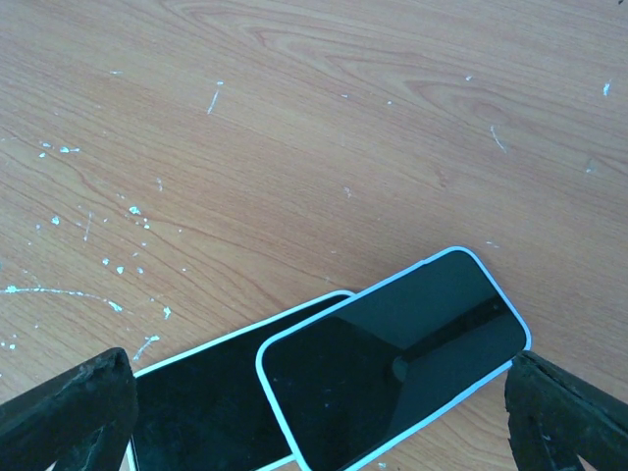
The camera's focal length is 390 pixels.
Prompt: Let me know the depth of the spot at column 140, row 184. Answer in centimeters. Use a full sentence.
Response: The range from the camera to the spot at column 140, row 184 is 27.9cm.

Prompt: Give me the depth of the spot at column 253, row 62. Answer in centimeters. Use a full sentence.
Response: The depth of the spot at column 253, row 62 is 31.9cm.

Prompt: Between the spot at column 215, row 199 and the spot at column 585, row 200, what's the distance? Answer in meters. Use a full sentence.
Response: The spot at column 215, row 199 and the spot at column 585, row 200 sit about 0.261m from each other.

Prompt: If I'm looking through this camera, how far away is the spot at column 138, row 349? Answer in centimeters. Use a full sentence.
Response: Looking through the camera, the spot at column 138, row 349 is about 23.5cm away.

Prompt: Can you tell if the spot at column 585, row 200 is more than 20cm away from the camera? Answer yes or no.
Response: Yes

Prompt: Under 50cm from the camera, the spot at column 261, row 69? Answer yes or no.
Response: Yes

